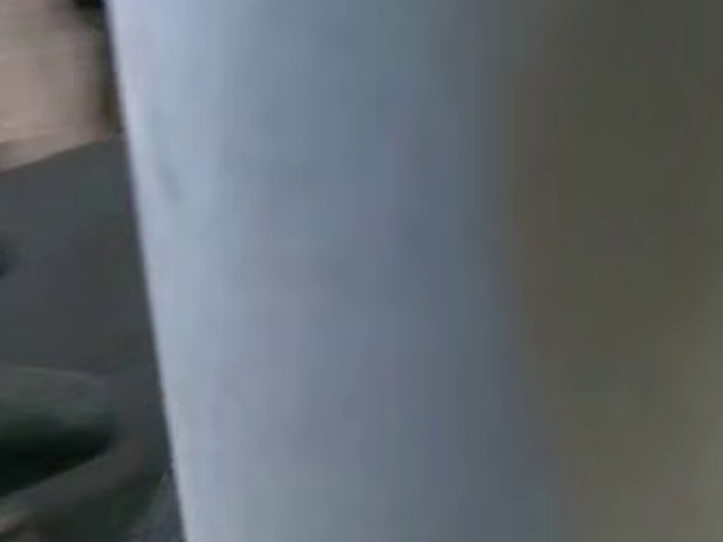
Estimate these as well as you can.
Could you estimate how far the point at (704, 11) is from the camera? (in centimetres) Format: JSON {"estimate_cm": 4.3}
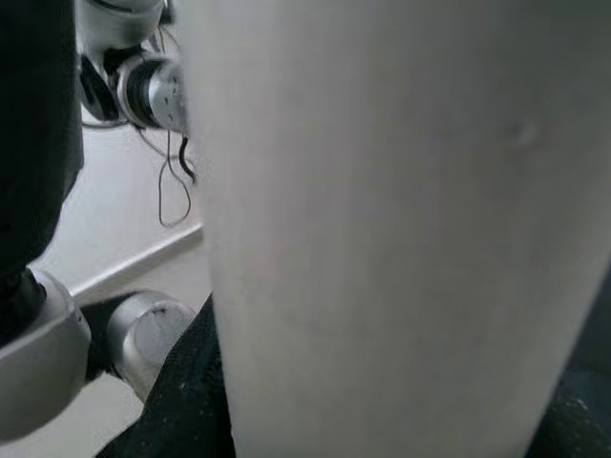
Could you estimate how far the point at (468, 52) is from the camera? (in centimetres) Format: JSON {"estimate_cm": 4.0}
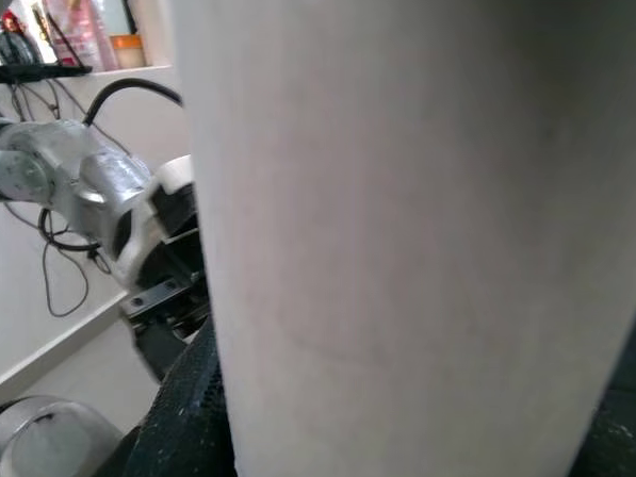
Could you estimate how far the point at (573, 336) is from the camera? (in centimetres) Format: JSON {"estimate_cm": 5.4}
